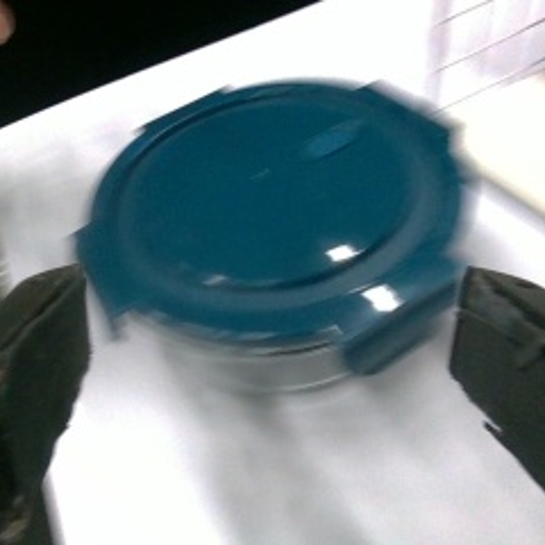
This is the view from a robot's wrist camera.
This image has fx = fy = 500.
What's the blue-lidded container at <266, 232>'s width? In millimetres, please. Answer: 132 mm
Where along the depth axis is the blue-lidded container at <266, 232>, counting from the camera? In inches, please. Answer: 6.7 in
